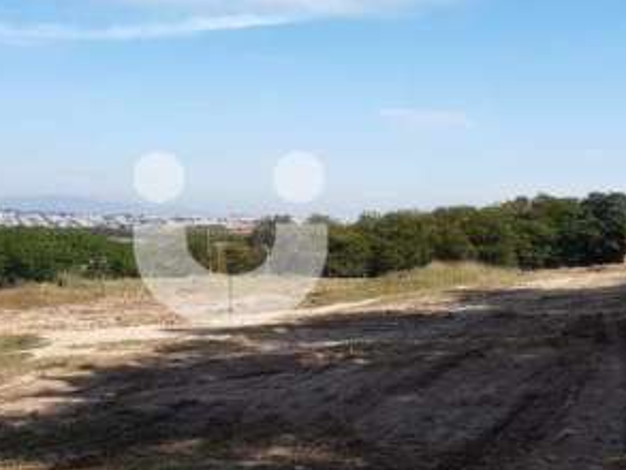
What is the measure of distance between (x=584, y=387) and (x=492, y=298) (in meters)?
10.4

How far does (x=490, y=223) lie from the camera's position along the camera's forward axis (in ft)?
144

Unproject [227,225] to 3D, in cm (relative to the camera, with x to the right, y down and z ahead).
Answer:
(-188, -21, 2034)

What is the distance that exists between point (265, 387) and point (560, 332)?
5.88 metres

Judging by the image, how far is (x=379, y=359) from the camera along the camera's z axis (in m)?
12.7

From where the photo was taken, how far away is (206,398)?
10472mm

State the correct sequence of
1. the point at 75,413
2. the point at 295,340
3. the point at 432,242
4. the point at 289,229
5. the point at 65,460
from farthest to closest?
the point at 432,242 → the point at 289,229 → the point at 295,340 → the point at 75,413 → the point at 65,460

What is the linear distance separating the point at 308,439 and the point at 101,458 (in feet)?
6.13

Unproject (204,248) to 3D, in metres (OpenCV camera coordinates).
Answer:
(-2.43, 0.31, 20.61)

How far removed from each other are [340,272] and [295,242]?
14705mm

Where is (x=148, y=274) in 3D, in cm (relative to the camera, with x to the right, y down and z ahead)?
(-440, 106, 2471)

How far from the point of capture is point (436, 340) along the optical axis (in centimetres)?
1448

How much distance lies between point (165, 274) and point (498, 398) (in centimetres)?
1435

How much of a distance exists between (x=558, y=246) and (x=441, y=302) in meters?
25.5

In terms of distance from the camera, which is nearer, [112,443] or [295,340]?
[112,443]

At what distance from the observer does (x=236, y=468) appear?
24.8 ft

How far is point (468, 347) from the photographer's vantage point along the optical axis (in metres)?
13.6

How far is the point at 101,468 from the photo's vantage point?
7.59 metres

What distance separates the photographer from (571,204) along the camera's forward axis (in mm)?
47959

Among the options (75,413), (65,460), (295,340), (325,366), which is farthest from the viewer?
(295,340)

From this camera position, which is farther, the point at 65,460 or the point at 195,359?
the point at 195,359

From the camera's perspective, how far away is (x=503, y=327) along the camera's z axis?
51.6 ft

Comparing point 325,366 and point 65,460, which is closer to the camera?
point 65,460
